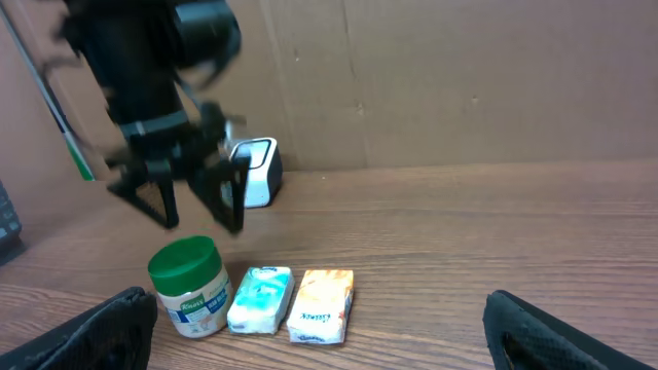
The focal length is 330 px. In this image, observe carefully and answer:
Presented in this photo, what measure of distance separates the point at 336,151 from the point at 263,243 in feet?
0.86

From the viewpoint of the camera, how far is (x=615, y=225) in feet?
1.24

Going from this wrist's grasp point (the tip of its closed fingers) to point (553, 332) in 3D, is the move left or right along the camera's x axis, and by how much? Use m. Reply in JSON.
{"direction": "right", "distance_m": 0.047}

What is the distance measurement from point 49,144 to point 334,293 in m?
1.01

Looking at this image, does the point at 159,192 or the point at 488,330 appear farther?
the point at 159,192

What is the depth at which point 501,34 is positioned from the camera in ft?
1.61

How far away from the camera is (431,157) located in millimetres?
609

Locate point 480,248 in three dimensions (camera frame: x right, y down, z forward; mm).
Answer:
(179, 75, 386)

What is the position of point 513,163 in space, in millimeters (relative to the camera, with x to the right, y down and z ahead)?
(317, -33, 560)

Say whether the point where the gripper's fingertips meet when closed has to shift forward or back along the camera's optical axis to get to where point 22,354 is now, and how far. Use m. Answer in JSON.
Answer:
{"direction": "back", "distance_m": 0.036}

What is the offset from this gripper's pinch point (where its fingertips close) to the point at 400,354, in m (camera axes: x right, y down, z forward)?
(0.064, 0.111, 0.189)

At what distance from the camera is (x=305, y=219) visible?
520 mm

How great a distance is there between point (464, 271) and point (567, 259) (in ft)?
0.34

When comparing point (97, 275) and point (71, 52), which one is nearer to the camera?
point (97, 275)

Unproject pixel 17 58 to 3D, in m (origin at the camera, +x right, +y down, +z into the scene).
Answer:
(-0.792, -0.323, 0.851)

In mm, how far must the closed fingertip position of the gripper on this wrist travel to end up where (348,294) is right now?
241

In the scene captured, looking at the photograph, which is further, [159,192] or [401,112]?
[401,112]

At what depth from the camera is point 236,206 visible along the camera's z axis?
1.055 ft

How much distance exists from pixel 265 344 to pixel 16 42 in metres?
1.00

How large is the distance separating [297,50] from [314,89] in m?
0.07

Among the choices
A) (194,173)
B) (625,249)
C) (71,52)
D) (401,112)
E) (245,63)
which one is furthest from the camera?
(71,52)

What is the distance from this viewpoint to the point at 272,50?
61.3 centimetres

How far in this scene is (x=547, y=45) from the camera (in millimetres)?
480

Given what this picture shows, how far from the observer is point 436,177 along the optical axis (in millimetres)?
569

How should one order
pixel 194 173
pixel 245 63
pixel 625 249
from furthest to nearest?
pixel 245 63, pixel 625 249, pixel 194 173

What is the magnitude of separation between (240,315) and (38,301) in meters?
0.33

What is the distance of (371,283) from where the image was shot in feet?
1.20
